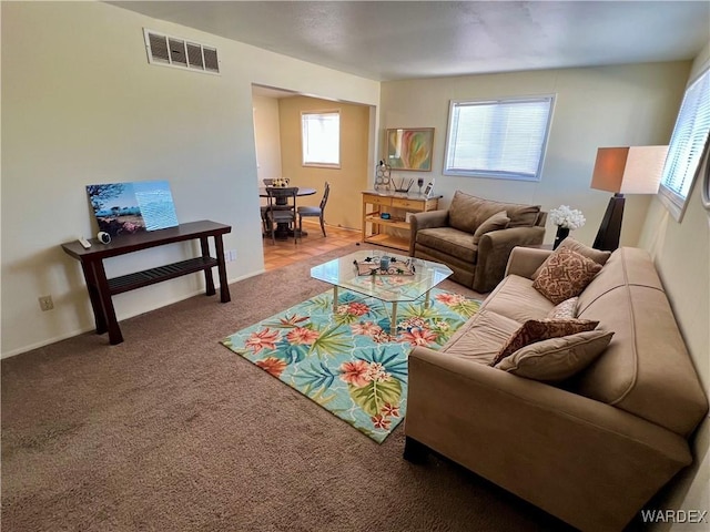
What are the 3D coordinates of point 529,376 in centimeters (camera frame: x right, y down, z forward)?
(63, 40, 120)

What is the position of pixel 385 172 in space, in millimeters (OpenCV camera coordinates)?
(487, -1496, 5332)

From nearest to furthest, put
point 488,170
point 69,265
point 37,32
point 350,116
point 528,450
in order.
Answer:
point 528,450 < point 37,32 < point 69,265 < point 488,170 < point 350,116

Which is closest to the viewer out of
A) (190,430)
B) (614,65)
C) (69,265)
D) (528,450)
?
(528,450)

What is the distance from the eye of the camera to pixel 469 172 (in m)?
4.62

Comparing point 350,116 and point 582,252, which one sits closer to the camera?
point 582,252

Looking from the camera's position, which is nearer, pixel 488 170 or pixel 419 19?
pixel 419 19

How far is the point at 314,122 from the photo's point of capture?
593 centimetres

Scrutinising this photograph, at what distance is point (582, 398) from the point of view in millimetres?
1105

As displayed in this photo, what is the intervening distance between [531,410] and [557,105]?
3944 mm

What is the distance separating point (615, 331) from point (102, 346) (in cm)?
312

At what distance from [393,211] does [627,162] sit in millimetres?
3098

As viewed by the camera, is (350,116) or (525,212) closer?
(525,212)

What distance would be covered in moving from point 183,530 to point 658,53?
4800 millimetres

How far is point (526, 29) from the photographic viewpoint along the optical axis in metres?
2.51

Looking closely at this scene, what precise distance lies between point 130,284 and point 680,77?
527 cm

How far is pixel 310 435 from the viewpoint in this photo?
1729 mm

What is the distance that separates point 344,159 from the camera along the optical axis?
5734 mm

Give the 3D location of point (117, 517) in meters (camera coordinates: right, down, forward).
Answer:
(-0.95, 1.01, 1.34)

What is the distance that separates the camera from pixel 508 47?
9.73ft

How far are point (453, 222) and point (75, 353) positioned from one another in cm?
389

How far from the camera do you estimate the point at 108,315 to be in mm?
2406

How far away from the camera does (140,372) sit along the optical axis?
218cm
